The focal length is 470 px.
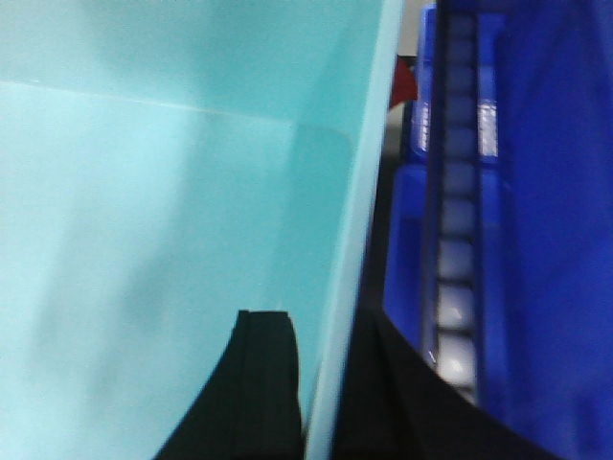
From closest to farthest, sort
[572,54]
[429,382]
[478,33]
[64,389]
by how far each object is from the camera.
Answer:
[429,382] < [64,389] < [572,54] < [478,33]

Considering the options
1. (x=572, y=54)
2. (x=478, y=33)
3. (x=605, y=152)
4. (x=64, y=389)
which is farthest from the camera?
(x=478, y=33)

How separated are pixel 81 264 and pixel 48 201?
3.1 centimetres

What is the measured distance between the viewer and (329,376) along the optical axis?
8.8cm

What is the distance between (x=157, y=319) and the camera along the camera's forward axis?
197 mm

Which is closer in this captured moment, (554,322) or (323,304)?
(323,304)

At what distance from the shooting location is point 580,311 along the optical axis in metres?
0.256

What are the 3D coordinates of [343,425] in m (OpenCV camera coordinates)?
(0.006, 0.036, 0.080)

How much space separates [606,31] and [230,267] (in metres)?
0.236

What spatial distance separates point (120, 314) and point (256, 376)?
129mm

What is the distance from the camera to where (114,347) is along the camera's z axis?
195 mm

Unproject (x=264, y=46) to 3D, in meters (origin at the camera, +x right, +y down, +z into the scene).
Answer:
(-0.018, -0.075, 0.212)

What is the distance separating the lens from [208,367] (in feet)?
0.644

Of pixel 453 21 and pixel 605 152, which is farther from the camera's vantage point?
pixel 453 21

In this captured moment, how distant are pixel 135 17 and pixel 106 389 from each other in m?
0.160

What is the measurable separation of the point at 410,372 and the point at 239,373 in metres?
0.031

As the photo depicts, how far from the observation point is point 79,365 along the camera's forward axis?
193mm

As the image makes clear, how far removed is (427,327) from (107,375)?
0.722 ft

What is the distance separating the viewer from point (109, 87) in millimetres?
227

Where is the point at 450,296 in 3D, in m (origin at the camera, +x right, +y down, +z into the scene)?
(0.107, 0.061, 0.350)

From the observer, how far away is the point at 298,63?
0.219 metres

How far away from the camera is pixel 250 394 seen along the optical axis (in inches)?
3.27
